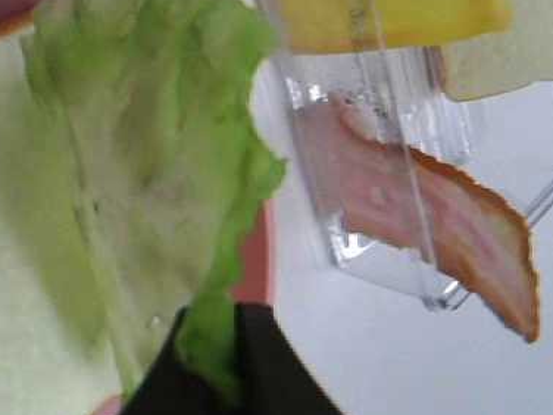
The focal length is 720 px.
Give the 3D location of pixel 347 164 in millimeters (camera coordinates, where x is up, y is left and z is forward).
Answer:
(16, -26, 270)

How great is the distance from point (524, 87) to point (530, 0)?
0.172 feet

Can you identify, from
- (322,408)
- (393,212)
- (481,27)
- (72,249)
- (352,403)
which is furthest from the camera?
(352,403)

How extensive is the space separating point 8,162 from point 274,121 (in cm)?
12.8

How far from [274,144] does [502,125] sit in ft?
0.475

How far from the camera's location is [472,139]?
0.373 meters

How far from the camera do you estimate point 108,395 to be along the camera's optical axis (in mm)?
193

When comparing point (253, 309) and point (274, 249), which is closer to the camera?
point (253, 309)

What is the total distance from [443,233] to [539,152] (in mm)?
132

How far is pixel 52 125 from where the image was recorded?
159 millimetres

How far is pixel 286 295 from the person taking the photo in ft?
0.933

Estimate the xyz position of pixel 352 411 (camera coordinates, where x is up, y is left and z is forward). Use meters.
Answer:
(-0.087, -0.032, 0.320)

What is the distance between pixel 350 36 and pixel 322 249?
0.313 feet

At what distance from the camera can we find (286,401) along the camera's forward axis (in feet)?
0.290

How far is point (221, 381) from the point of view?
0.096 meters

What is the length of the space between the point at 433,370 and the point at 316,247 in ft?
0.366

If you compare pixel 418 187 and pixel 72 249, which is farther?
pixel 418 187

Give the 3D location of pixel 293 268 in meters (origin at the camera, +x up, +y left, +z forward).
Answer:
(-0.024, -0.006, 0.287)

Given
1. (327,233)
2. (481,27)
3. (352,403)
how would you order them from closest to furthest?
(481,27)
(327,233)
(352,403)

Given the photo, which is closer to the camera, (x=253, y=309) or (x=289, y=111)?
(x=253, y=309)

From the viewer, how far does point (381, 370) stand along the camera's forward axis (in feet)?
1.098

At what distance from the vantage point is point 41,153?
17.0cm

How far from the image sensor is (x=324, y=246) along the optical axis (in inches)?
11.79
